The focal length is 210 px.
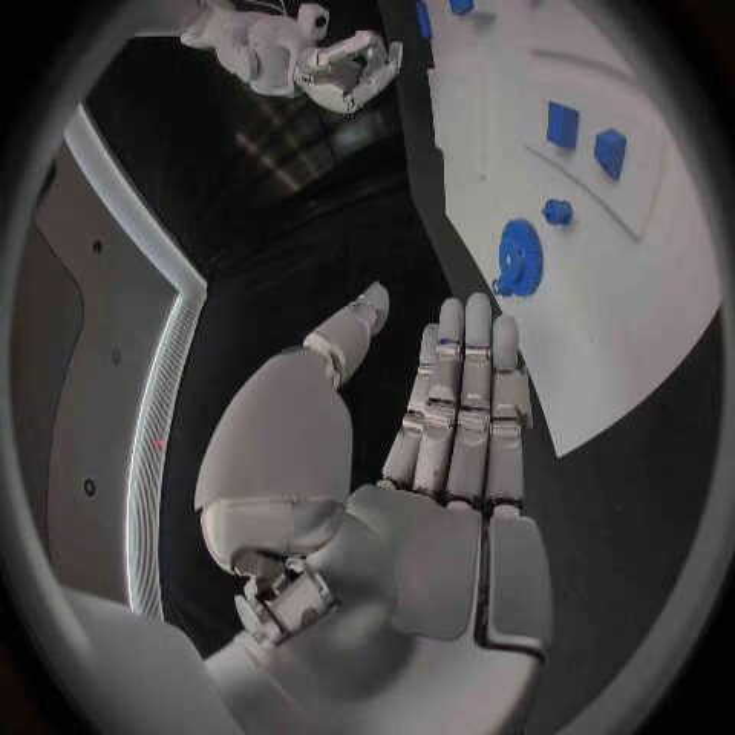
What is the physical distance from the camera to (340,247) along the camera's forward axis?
1028mm

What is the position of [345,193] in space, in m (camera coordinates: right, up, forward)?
(-0.139, 0.847, 1.069)

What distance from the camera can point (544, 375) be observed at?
0.163 meters

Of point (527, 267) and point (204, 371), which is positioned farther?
point (204, 371)

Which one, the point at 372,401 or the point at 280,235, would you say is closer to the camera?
the point at 372,401

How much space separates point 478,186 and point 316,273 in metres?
0.944

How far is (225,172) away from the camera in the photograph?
0.824 m

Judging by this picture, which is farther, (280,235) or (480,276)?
(280,235)

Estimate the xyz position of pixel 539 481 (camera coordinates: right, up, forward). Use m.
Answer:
(0.212, -0.111, 0.189)

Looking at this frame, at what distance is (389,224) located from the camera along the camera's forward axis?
3.238ft

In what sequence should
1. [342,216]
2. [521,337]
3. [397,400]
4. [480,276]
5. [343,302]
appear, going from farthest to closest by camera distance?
1. [342,216]
2. [343,302]
3. [397,400]
4. [480,276]
5. [521,337]

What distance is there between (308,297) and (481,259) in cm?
86.8

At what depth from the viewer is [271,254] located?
3.999 ft

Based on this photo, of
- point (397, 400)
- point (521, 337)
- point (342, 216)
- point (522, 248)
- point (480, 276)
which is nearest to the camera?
point (522, 248)

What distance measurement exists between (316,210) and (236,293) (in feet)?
2.289

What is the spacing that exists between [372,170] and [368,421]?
1.076 m

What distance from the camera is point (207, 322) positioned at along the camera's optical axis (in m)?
1.249

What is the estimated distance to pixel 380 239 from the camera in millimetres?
968

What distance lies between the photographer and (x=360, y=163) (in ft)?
3.039

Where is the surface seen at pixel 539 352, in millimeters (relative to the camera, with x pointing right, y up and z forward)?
(173, 14, 166)

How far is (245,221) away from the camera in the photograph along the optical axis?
3.650 ft

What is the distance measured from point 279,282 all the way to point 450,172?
106.1cm

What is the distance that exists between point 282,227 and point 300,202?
0.204 m
